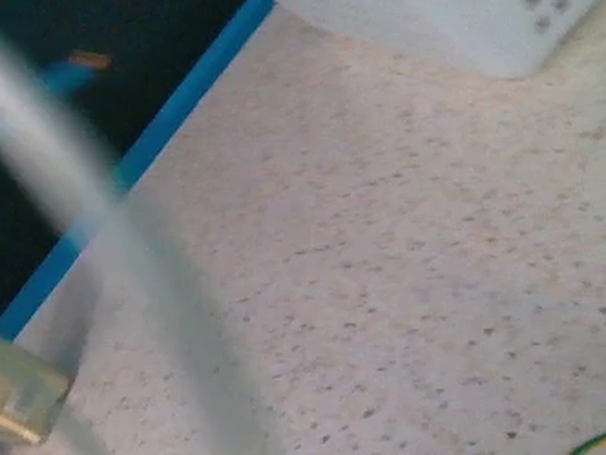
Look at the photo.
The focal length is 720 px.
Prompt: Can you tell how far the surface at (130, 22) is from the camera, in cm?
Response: 55.6

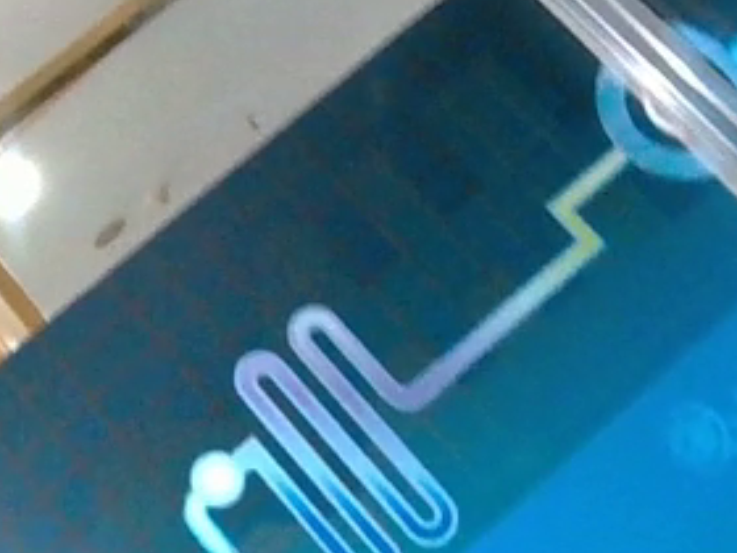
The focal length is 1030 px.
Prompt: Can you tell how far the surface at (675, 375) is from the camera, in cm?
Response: 80.3

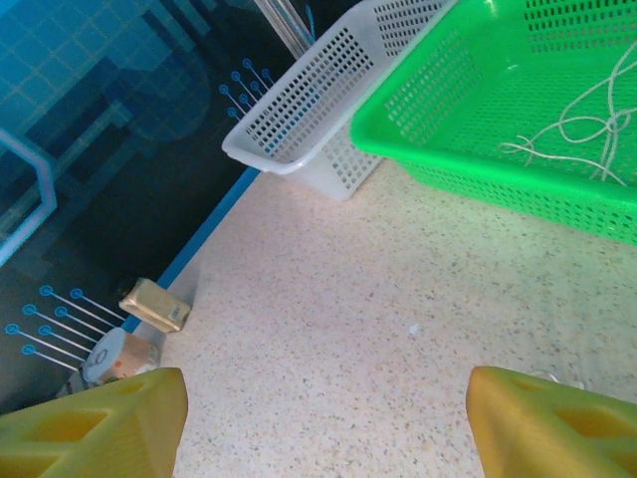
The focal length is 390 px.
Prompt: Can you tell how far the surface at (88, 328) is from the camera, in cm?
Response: 66.8

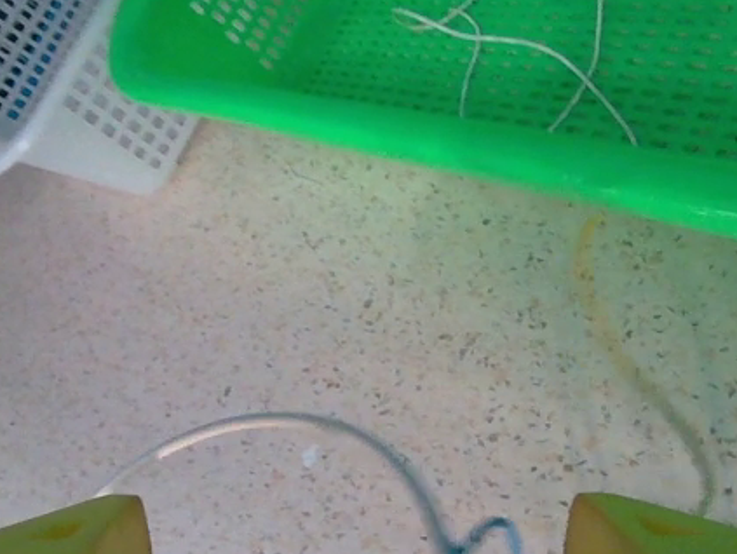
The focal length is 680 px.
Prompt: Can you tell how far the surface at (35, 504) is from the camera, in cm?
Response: 37.8

